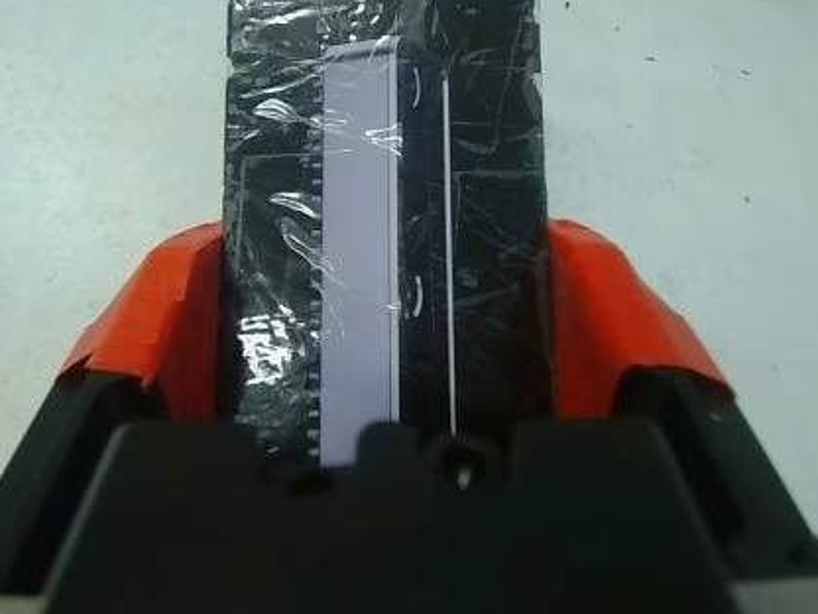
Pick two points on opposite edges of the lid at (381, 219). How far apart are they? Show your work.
Physical size ~ 5.9 cm
Endpoints: (225, 219), (545, 219)
Size in the image = 545 - 225 = 320 px
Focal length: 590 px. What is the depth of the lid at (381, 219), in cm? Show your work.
Distance from the camera = focal length * physical size / size in the image = 590 * 5.9 / 320 = 10.9 cm
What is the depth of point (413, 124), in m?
0.109
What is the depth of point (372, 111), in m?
0.110
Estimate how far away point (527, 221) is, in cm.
10.7
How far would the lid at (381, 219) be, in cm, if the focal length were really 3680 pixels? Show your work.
Distance from the camera = focal length * physical size / size in the image = 3680 * 5.9 / 320 = 67.8 cm
